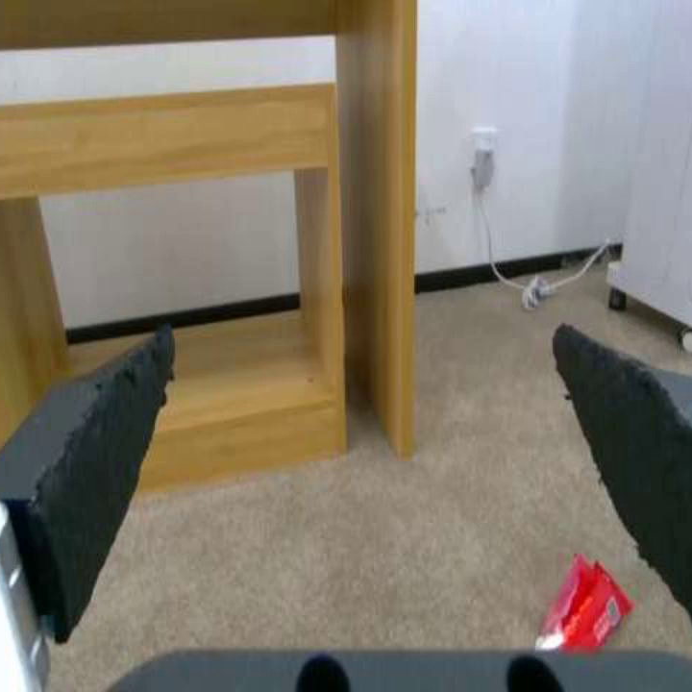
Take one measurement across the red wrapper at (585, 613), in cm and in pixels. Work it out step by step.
Real size: about 8.0 cm
Opposite edges: (556, 599), (616, 628)
Size in the image = sqrt((616 - 556)^2 + (628 - 599)^2) = 67 px
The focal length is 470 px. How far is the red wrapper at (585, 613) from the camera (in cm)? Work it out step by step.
Distance from the camera = focal length * real size / size in the image = 470 * 8.0 / 67 = 56.1 cm
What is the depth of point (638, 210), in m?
1.217
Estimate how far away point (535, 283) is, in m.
1.474
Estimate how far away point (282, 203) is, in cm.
136.4
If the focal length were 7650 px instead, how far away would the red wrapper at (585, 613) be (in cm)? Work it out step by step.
Distance from the camera = focal length * real size / size in the image = 7650 * 8.0 / 67 = 913.4 cm
